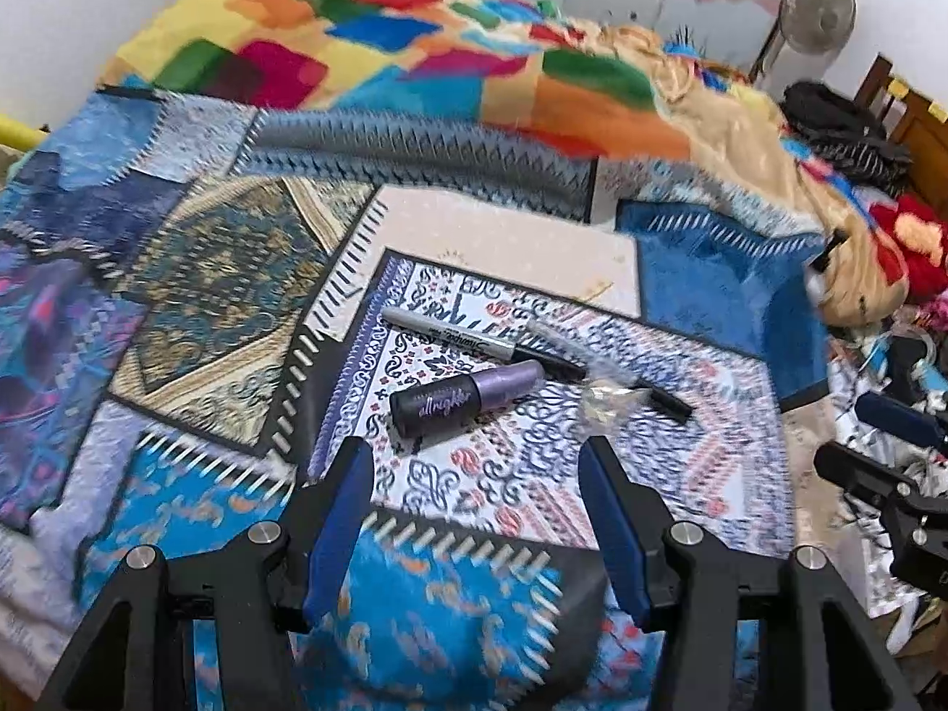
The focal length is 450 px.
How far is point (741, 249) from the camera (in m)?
0.431
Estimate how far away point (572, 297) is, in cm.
31.9
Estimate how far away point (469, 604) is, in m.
0.191
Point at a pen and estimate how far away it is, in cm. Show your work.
Pixel: (502, 349)
Endpoints: (382, 309), (584, 376)
Size in pixels = √((584 − 382)² + (376 − 309)²) = 213 px
Actual size ≈ 13.4 cm
Distance from the camera = focal length × actual size ÷ size in pixels = 450 × 13.4 ÷ 213 = 28.3 cm
